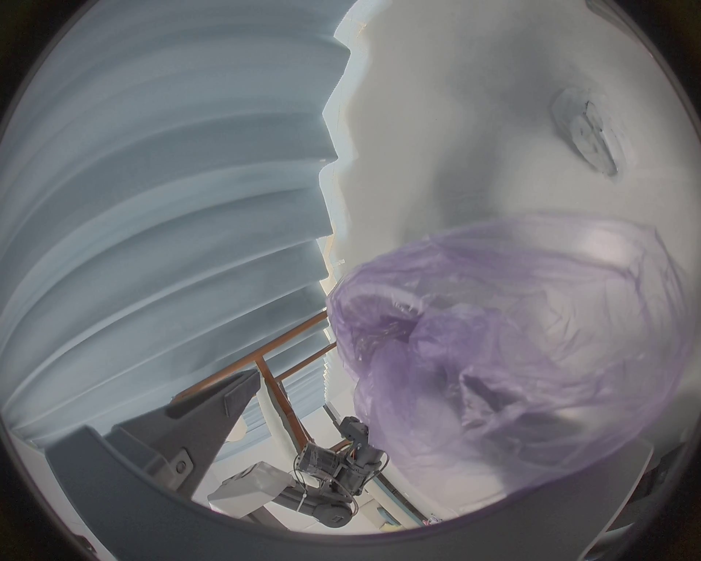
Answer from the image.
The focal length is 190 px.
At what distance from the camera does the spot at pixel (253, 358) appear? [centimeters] It's about 52.7 cm away.
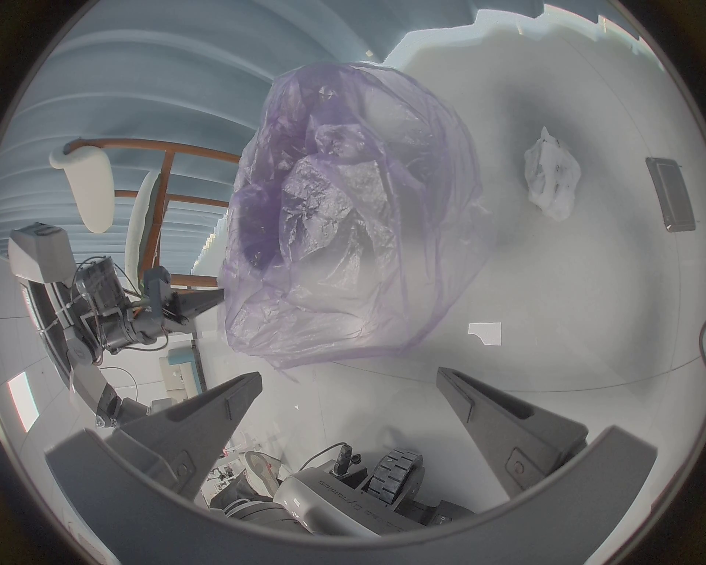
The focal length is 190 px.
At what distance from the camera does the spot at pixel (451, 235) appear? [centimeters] It's about 24.3 cm away.
